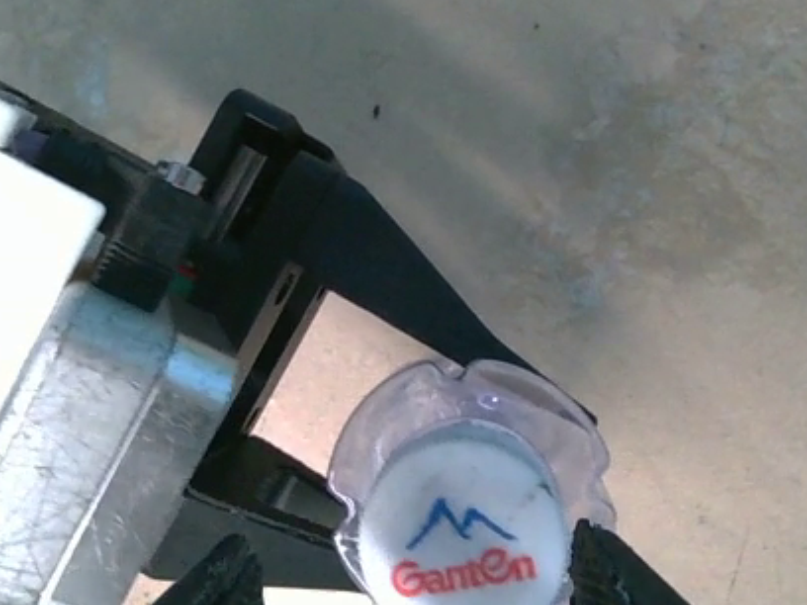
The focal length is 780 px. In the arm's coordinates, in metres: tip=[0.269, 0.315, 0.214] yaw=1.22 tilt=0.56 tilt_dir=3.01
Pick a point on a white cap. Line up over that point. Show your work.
White cap: pixel (465, 524)
Where the gripper would land: (437, 533)
Offset right in the picture ≈ 0.005 m
Offset up in the picture ≈ 0.002 m
Picture right, in the arm's axes = (cos(yaw), sin(yaw)) = (cos(1.22), sin(1.22)) = (0.344, 0.939)
Picture up, in the arm's axes = (-sin(yaw), cos(yaw)) = (-0.939, 0.344)
Move = offset right · picture right + offset up · picture up = 0.005 · (0.344, 0.939) + 0.002 · (-0.939, 0.344) = (0.000, 0.005) m
Target = tip + move = (0.269, 0.315) + (0.000, 0.005) = (0.269, 0.320) m
Distance to move = √(0.000² + 0.005²) = 0.005 m
Lined up to begin with (within 0.02 m)? 0.005 < 0.02, so yes
